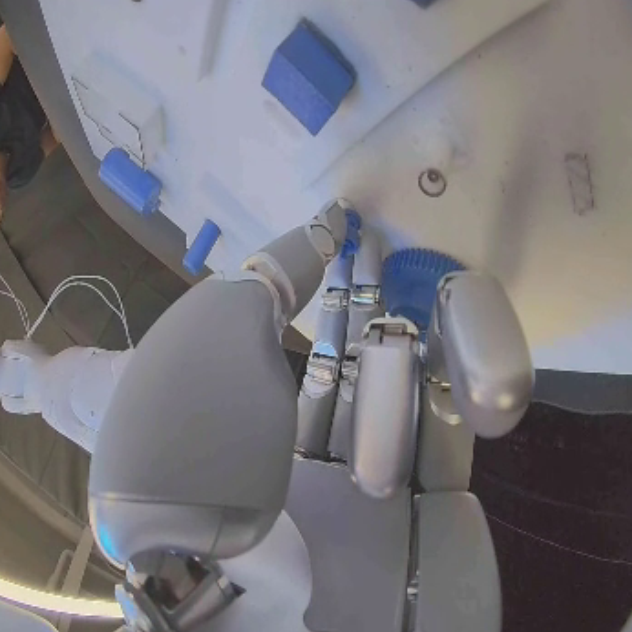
[request] the spot at pixel (x=203, y=170) or the spot at pixel (x=411, y=293) nearer to camera
[reply] the spot at pixel (x=411, y=293)
[request] What's the front-to-back distance from the spot at pixel (x=371, y=163) to the spot at pixel (x=163, y=196), relative to the camera? Answer in centimeters.
[reply] 12.8 cm
[request] what depth is the spot at pixel (x=430, y=154) at
Answer in centimeters.
[reply] 7.4 cm
